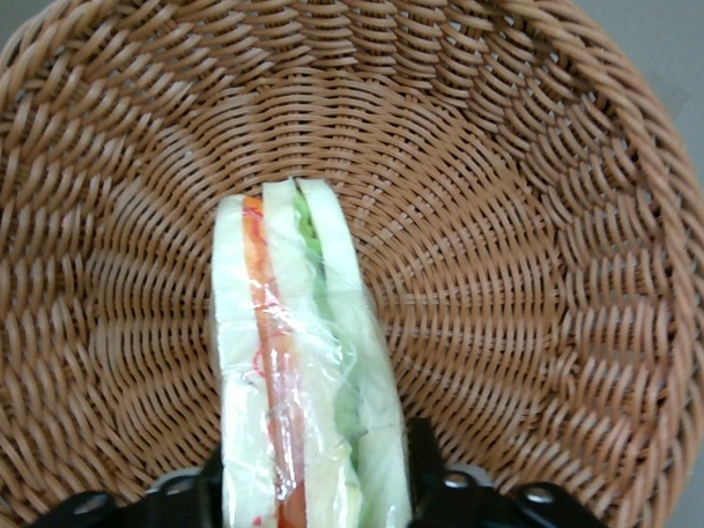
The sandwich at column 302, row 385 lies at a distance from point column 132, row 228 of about 13 cm.
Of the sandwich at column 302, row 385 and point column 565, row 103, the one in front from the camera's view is the sandwich at column 302, row 385.
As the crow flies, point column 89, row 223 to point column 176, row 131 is 6 cm.
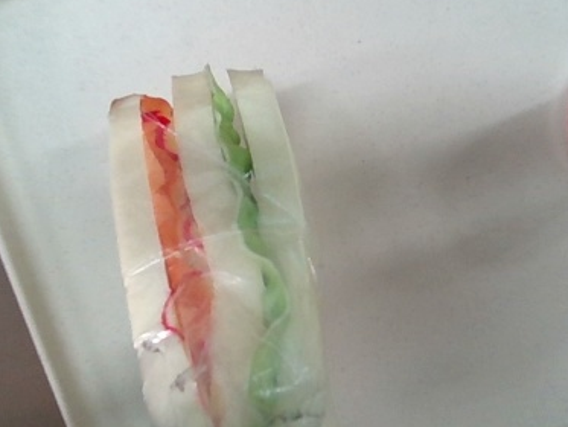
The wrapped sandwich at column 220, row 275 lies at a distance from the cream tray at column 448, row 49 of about 15 cm.
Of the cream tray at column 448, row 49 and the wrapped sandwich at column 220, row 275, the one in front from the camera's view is the wrapped sandwich.
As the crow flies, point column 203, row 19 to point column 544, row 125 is 14 cm.
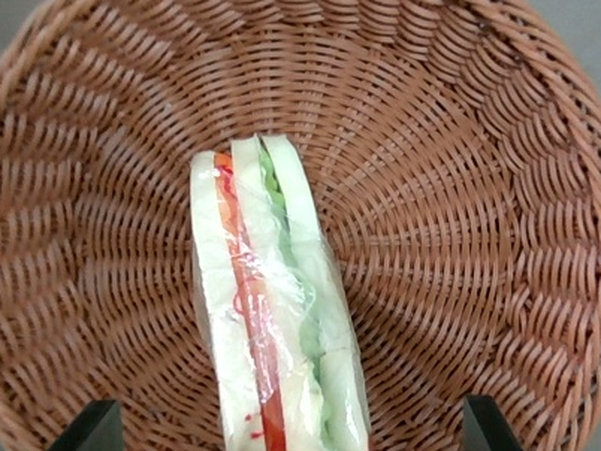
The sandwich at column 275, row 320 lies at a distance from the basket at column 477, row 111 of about 14 cm.
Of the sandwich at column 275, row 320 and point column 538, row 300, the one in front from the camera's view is the sandwich at column 275, row 320.
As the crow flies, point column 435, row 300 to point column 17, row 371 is 20 cm.
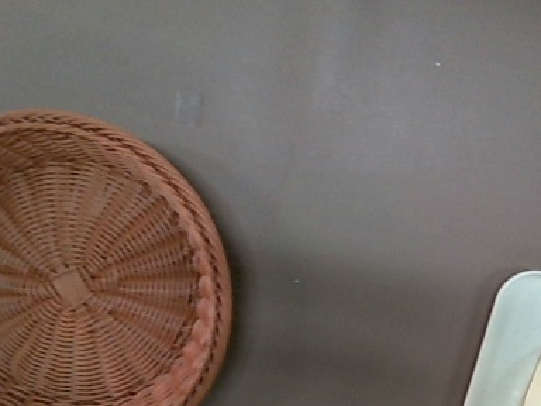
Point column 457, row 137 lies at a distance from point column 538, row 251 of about 12 cm.
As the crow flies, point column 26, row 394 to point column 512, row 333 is 44 cm.
